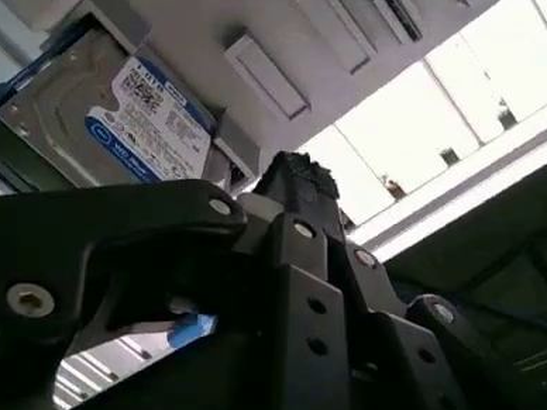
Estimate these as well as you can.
- Say the depth of point column 315, row 27. [cm] Round it. Format: JSON
- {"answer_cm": 31}
- Guess how far the disk @ column 131, row 113 is from the lens. [cm] Round it. Format: JSON
- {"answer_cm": 25}
- Is point column 219, row 28 more remote from the camera than point column 110, row 264? Format: JSON
- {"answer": true}
- How far is point column 351, row 205 located from the disk @ column 131, row 113 in cm? Round it. Format: JSON
- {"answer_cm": 17}
- Point column 175, row 117 — depth in cm? Round it. Format: JSON
- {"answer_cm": 29}
- Give the depth of point column 447, row 259 relative to the camera. [cm] Round it. Format: JSON
- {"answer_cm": 140}
- Along the viewing direction, how far away is point column 284, row 114 in cm? Round it. Format: JSON
- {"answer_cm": 32}
